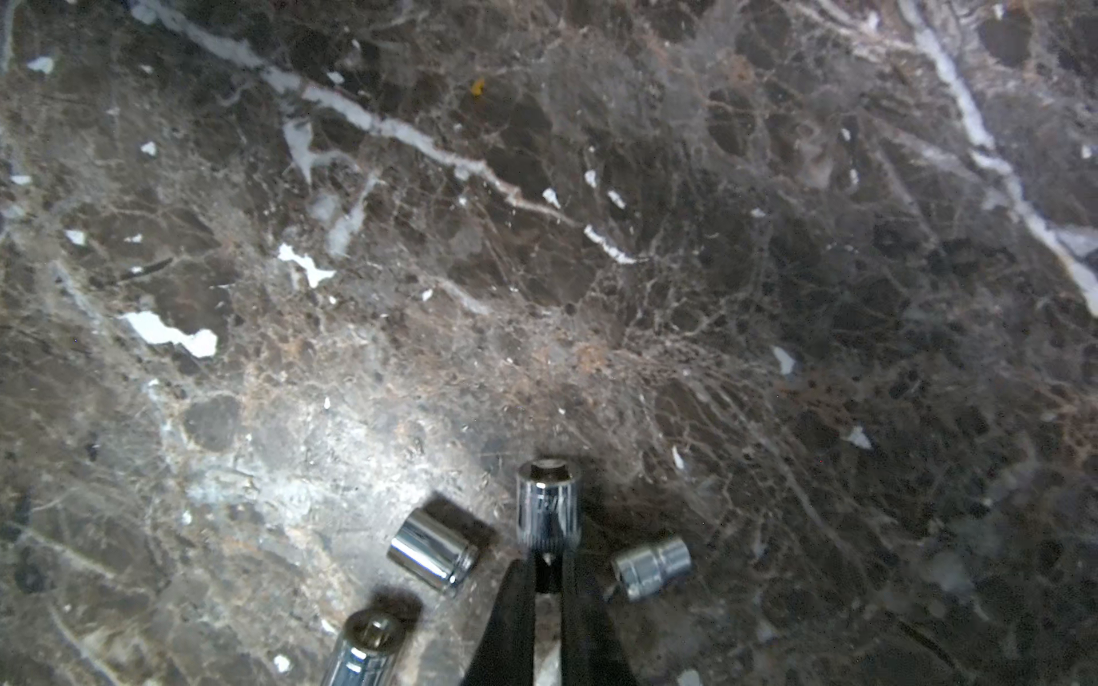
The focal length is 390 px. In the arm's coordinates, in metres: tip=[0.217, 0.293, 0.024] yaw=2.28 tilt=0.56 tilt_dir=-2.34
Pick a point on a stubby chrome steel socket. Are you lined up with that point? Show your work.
Stubby chrome steel socket: pixel (646, 565)
Where the gripper would land: (546, 571)
Gap right in the image ≈ 0.026 m
Gap up in the image ≈ -0.002 m
Image right, in the arm's axes = (cos(yaw), sin(yaw)) = (cos(2.28), sin(2.28)) = (-0.651, 0.759)
Image up, in the arm's axes = (-sin(yaw), cos(yaw)) = (-0.759, -0.651)
Move = gap right · image right + gap up · image up = 0.026 · (-0.651, 0.759) + (-0.002) · (-0.759, -0.651) = (-0.015, 0.021) m
Goal = tip + move = (0.217, 0.293) + (-0.015, 0.021) = (0.202, 0.314) m
Distance to move = √((-0.015)² + 0.021²) = 0.026 m
Lined up (within 0.02 m)? 0.026 ≥ 0.02, so no
